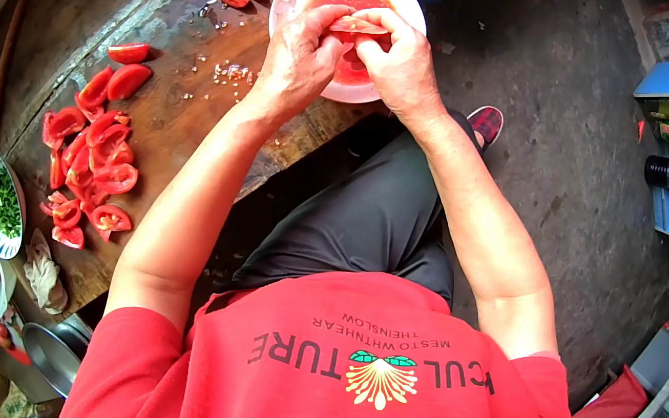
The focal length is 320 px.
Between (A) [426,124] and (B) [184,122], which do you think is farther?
(B) [184,122]

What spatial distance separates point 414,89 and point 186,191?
210 millimetres

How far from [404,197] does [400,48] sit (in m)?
0.167

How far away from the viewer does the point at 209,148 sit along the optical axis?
242mm

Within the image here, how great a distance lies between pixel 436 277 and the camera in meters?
0.404

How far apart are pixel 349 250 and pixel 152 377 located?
252 mm

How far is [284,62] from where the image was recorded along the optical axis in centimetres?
23.2

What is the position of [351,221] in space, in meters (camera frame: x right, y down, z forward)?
(0.020, 0.014, 0.364)

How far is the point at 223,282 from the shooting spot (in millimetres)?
388

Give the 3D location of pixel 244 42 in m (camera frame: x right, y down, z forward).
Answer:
(-0.108, -0.204, 0.339)

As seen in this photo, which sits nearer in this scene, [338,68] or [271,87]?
[271,87]

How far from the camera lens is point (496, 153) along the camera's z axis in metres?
0.999

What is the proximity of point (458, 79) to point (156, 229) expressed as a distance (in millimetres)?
992

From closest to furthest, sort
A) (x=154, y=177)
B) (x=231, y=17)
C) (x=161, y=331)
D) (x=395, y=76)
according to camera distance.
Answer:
(x=161, y=331) < (x=395, y=76) < (x=231, y=17) < (x=154, y=177)

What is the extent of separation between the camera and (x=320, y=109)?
1.201 feet

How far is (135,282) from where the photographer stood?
0.748 feet

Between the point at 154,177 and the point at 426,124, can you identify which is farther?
the point at 154,177

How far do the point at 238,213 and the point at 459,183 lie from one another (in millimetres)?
847

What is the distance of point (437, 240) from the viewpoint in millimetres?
409

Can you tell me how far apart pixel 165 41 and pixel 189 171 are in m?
0.223

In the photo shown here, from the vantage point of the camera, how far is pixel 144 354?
0.591 ft

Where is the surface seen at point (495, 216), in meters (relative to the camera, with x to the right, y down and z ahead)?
(0.145, 0.010, 0.258)

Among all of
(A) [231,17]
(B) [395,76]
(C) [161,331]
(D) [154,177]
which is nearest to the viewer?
(C) [161,331]
